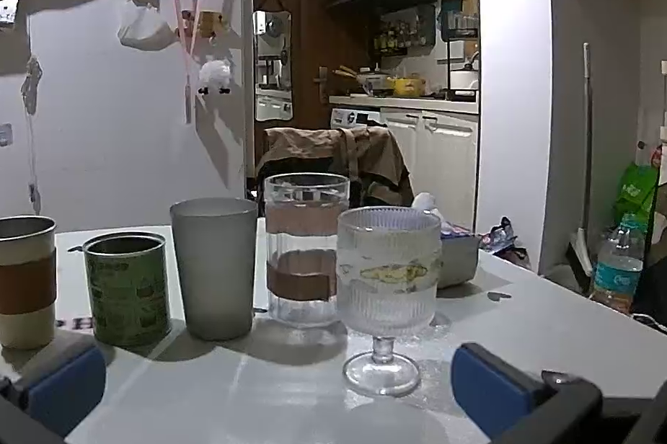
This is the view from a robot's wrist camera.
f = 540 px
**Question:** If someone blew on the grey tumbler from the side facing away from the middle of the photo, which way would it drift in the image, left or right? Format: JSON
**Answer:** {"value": "right"}

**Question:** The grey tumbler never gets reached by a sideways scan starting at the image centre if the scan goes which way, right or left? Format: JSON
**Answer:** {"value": "right"}

